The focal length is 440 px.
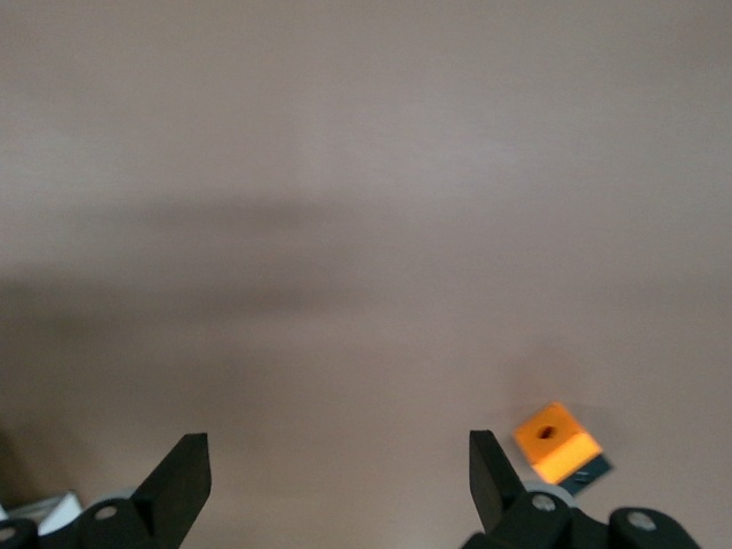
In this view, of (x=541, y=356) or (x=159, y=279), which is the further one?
(x=541, y=356)

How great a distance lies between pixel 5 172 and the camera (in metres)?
0.494

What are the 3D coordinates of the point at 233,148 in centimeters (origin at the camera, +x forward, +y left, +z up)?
(49.7, 15.2, 14.5)

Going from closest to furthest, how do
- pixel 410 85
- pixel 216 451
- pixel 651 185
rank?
1. pixel 410 85
2. pixel 651 185
3. pixel 216 451

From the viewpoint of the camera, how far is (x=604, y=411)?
0.582 metres

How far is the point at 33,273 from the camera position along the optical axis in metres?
0.520

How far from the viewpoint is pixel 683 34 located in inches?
19.08

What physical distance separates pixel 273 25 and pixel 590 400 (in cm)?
59.5

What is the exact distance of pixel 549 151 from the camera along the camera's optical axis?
0.508 meters

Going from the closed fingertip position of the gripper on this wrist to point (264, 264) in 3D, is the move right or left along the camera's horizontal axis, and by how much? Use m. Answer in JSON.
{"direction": "left", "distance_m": 0.113}

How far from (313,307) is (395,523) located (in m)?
0.331

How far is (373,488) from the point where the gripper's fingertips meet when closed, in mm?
491

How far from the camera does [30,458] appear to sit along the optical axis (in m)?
0.570

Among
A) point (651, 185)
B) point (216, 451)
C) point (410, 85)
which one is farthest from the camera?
point (216, 451)

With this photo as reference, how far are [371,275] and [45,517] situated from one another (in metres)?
0.503

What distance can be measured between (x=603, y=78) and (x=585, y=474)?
0.455 meters

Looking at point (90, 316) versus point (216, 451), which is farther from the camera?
point (216, 451)

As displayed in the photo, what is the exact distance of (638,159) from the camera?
51.3cm

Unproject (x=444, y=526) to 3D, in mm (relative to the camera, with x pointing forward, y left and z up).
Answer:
(615, -106, -350)

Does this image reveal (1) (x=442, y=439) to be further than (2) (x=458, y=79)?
Yes

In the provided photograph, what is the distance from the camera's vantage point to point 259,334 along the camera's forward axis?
54.5 cm

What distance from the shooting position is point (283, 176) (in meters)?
0.505

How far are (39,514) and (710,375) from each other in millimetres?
883

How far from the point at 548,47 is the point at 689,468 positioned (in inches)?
23.06

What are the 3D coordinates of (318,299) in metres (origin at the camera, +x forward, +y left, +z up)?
(0.538, 0.061, -0.028)

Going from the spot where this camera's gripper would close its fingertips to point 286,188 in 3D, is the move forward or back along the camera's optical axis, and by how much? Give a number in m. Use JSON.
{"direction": "forward", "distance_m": 0.345}

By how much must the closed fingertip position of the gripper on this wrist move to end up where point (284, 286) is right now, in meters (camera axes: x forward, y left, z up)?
(0.369, 0.091, 0.047)
